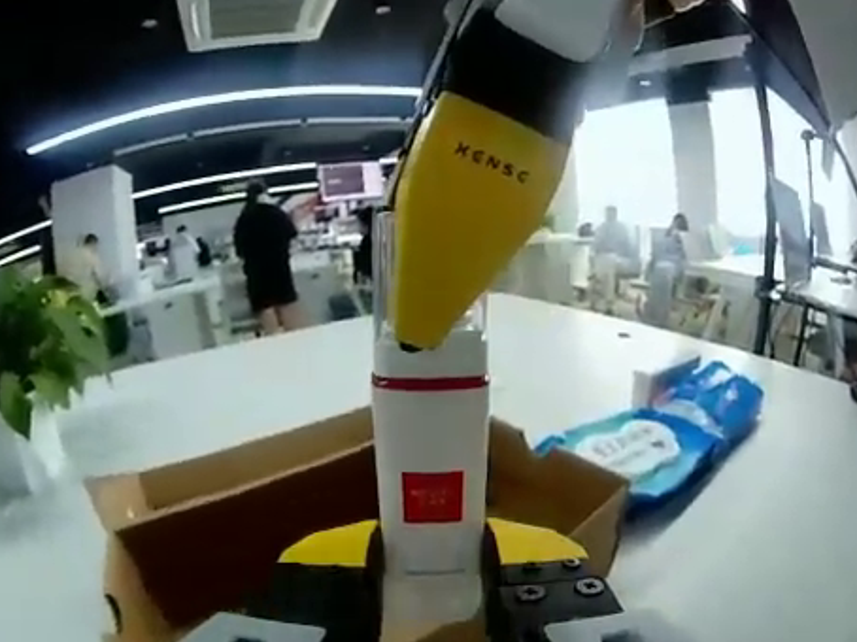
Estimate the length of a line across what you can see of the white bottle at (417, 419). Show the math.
Actual size: about 2.8 cm
Endpoints: (374, 419), (487, 419)
Size in pixels = 487 - 374 = 113 px
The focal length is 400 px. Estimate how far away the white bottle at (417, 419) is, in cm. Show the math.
Depth = focal length * actual size / size in pixels = 400 * 2.8 / 113 = 9.9 cm
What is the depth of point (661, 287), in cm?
346.2
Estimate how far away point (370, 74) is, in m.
3.488
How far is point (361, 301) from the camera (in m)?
2.901
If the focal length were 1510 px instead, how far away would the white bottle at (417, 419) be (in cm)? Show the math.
Depth = focal length * actual size / size in pixels = 1510 * 2.8 / 113 = 37.4 cm
